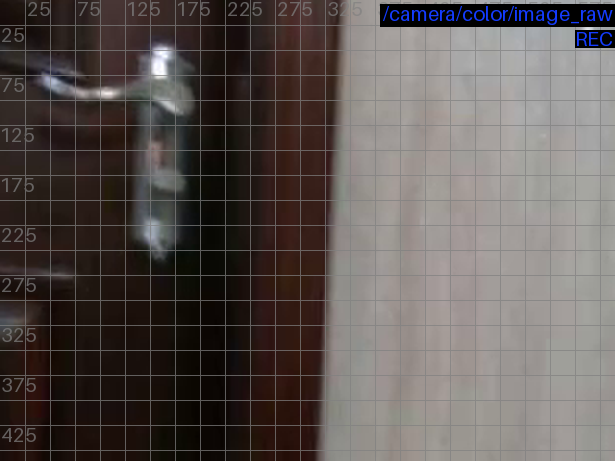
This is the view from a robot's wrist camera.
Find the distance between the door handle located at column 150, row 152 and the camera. 60.5 cm
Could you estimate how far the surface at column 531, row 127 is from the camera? 67.6 cm
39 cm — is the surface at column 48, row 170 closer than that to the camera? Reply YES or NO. NO
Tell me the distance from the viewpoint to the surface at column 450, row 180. 62.8 cm
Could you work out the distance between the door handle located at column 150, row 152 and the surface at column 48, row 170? 8.6 cm
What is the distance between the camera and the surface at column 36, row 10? 58.6 cm
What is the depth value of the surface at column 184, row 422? 59.9 cm
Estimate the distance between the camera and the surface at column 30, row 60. 58.1 cm
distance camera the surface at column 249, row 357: 53.5 cm
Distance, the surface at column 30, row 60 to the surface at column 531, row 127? 48.3 cm
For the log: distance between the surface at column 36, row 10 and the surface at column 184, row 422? 29.8 cm
